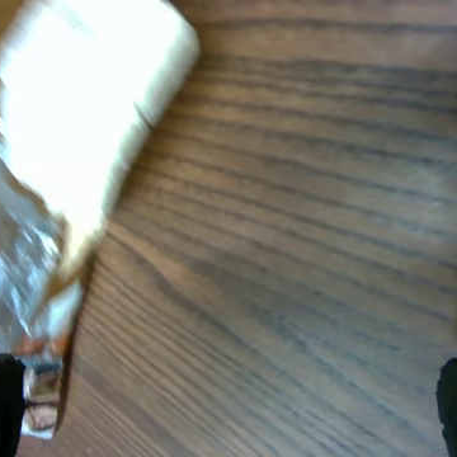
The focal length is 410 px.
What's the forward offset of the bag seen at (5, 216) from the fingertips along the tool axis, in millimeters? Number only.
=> 70
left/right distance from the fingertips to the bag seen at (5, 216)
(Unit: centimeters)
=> left by 8.9
